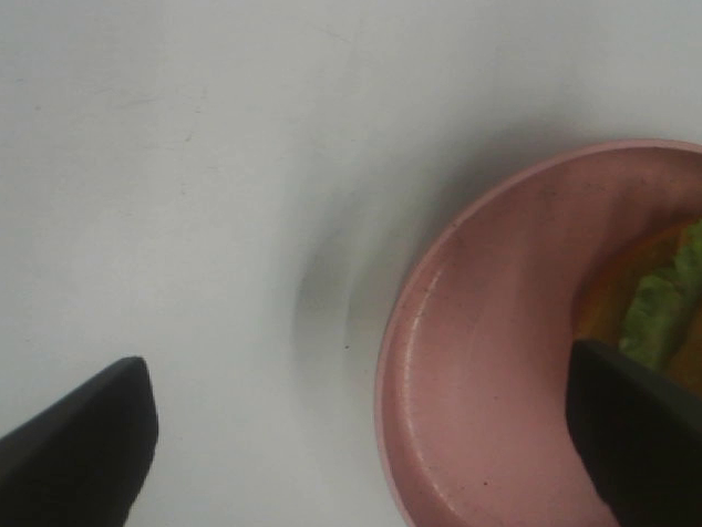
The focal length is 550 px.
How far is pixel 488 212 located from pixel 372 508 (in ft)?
0.464

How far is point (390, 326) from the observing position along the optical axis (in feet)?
0.776

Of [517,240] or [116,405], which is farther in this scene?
[517,240]

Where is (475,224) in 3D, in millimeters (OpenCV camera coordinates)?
(53, -17, 235)

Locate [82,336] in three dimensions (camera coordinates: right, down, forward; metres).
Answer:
(-0.109, 0.029, 0.229)

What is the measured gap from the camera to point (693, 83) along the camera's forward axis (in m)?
0.241

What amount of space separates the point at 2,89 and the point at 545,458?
27.3 cm

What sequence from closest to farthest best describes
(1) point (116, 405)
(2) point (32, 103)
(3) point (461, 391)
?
(1) point (116, 405) < (2) point (32, 103) < (3) point (461, 391)

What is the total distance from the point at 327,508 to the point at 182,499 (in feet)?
0.207

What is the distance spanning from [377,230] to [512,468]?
0.126m

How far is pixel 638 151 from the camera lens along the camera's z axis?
0.230m

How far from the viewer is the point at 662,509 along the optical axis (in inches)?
3.69

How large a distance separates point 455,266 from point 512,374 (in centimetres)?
5.7

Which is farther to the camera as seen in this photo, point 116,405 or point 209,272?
point 209,272

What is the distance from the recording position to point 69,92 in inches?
8.30

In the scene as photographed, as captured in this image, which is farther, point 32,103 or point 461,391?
point 461,391

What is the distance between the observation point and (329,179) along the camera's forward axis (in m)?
0.228

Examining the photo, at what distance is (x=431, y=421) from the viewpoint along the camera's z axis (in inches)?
9.79

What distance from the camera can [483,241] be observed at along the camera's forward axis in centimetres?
23.8

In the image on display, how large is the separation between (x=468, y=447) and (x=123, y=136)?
0.197 m

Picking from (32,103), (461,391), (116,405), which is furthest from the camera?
(461,391)

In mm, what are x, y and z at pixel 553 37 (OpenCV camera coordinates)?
(84, -95, 230)

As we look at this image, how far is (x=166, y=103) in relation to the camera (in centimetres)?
21.6
